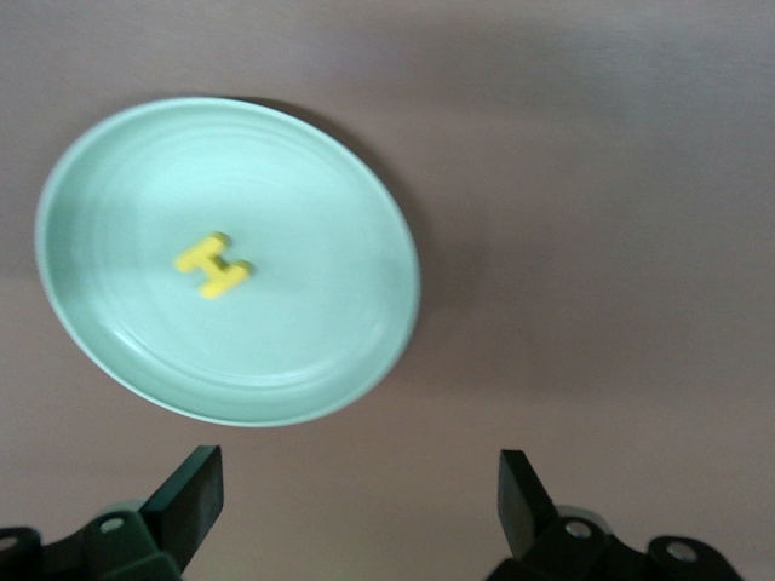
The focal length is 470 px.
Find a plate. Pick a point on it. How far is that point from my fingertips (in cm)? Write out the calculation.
Where the fingertips would meet: at (361, 473), depth ≈ 16.4 cm
Plate: at (176, 176), depth ≈ 24.5 cm
Ahead = object depth - fingertip depth = 24.5 - 16.4 = 8.1 cm
Right of the fingertips ≈ -10.3 cm
Down from the fingertips ≈ -12.5 cm
Straight-line distance = sqrt(ahead^2 + right^2 + down^2) = sqrt(8.1^2 + (-10.3)^2 + (-12.5)^2) = 18.1 cm
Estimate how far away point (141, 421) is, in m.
0.33
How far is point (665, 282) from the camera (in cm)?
29.4
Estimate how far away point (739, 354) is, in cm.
32.7
